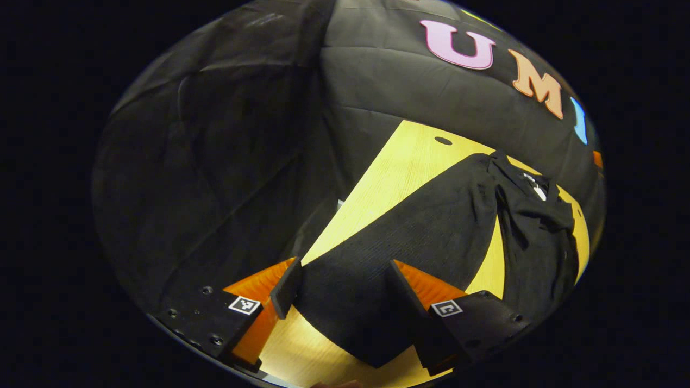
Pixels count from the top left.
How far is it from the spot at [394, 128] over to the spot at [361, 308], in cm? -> 68.6
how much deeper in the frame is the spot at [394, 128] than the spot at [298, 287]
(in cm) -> 51.2
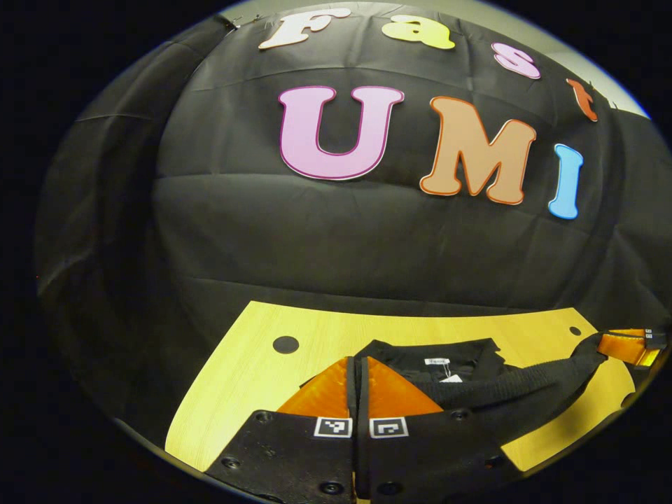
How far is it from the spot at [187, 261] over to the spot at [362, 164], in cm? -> 59.0
